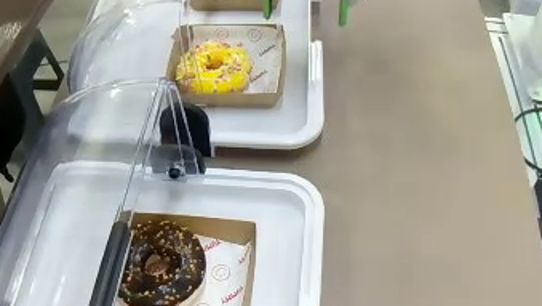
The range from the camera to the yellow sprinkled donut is 71 cm.
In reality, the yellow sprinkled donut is 9 cm wide.
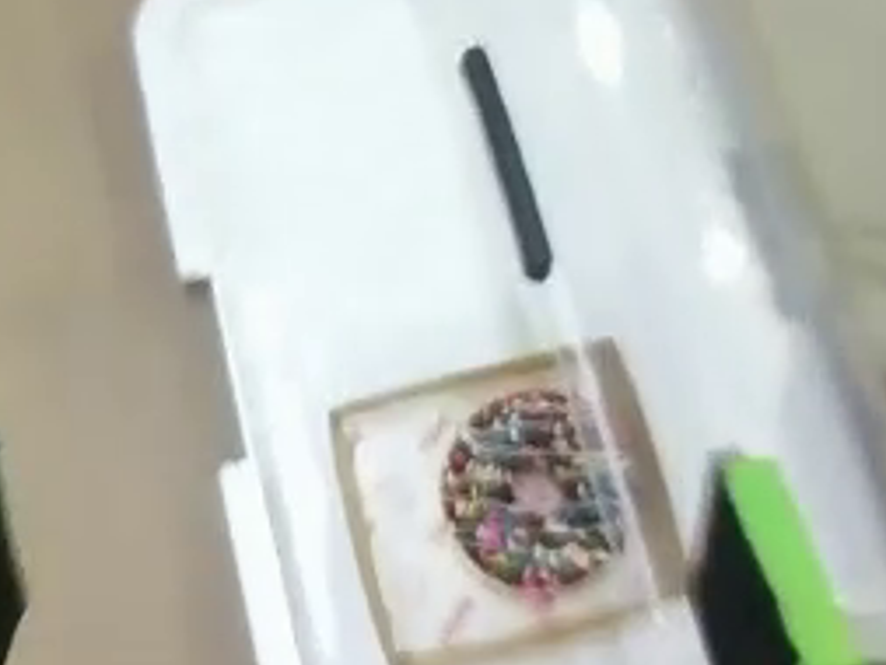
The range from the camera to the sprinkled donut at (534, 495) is 58 cm.
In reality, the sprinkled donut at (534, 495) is 8 cm wide.
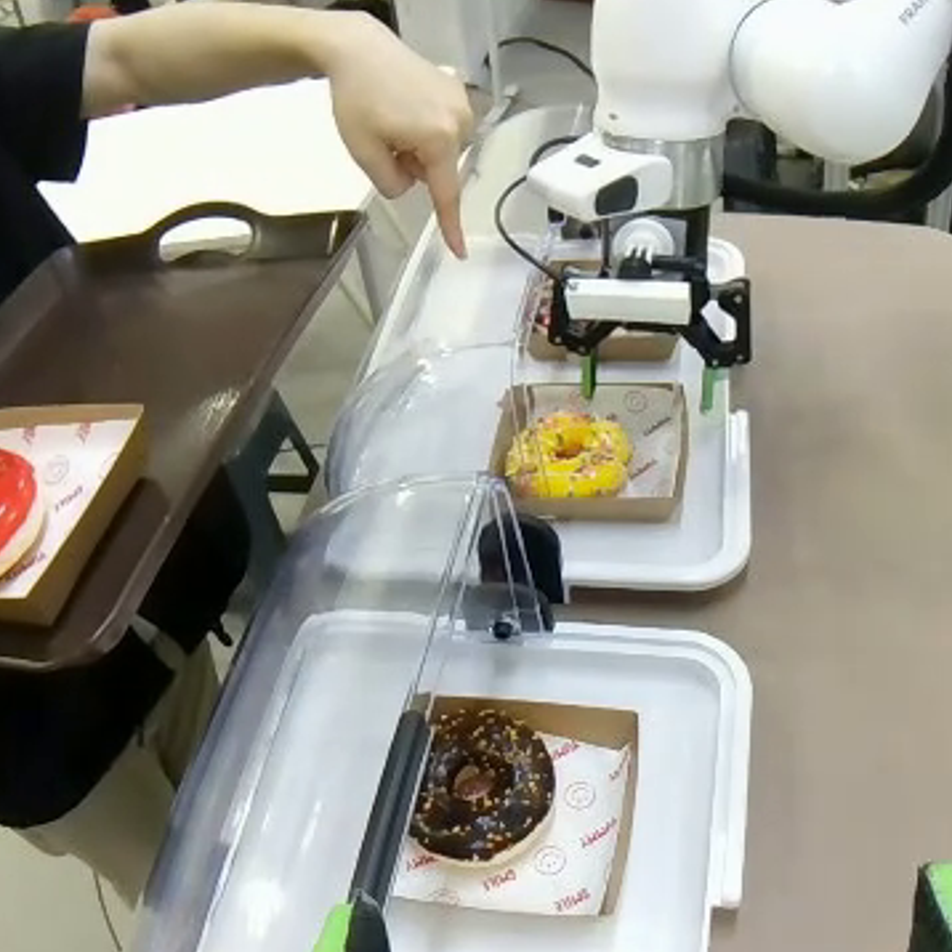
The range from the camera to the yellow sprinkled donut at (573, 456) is 71 cm.
